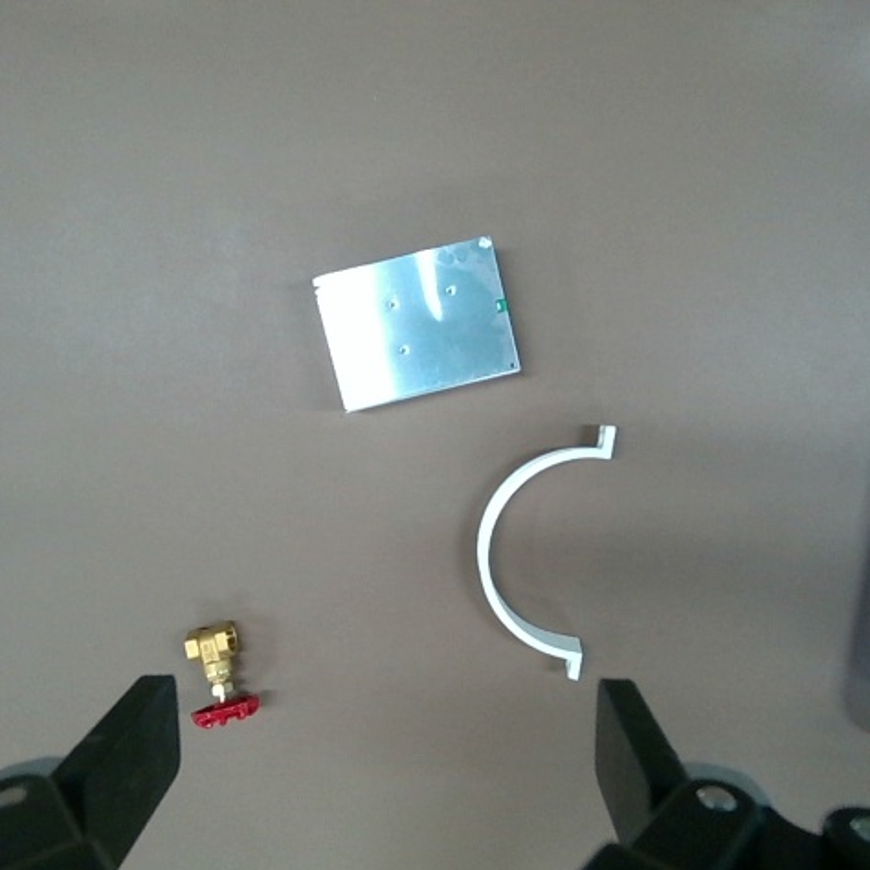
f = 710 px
Robot, how far forward along the approach axis is the brass valve at (217, 656) from your fingertips? (in cm) A rough figure will do. Spell it out.
=> Thirty-eight centimetres.
Which way to the brass valve at (217, 656) from the tool tip, left or right?
=> Left.
